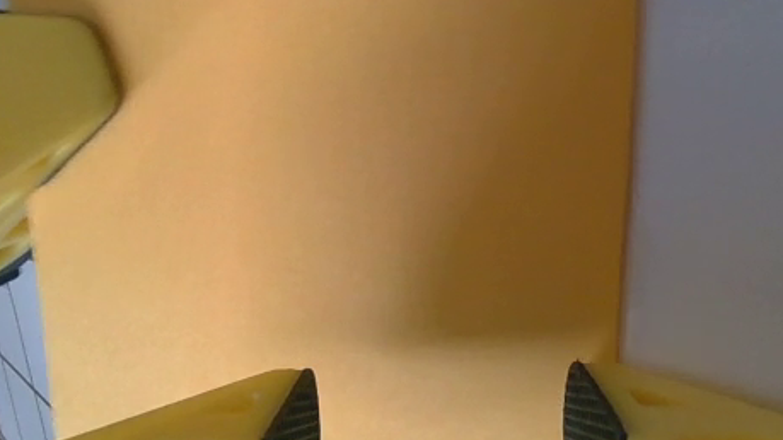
> Say how far the tool tip is from the sheet near x=345, y=43. (in mm) Answer in a sentence.
Measured from the fingertips, the sheet near x=345, y=43 is 53 millimetres away.
